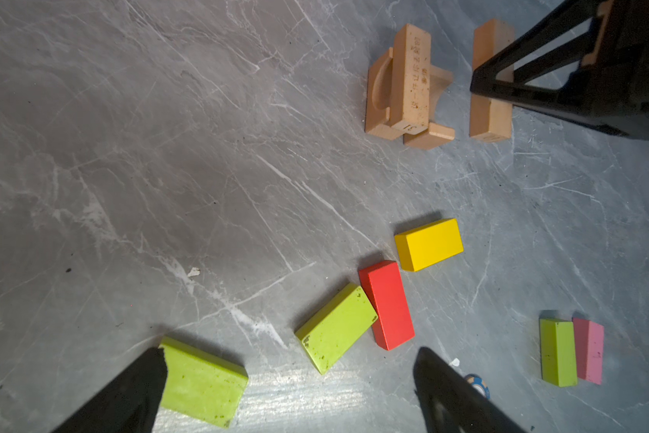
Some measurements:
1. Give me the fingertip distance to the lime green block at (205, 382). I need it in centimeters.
9.6 cm
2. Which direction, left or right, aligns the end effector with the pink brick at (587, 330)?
right
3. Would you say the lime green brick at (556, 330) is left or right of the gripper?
right
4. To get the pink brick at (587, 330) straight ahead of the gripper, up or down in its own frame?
down
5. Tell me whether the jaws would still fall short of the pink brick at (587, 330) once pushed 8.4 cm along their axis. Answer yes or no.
yes
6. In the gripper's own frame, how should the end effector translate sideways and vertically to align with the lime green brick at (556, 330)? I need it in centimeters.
28.2 cm to the right, then 13.5 cm down
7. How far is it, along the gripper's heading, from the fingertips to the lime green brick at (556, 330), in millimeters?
126 mm
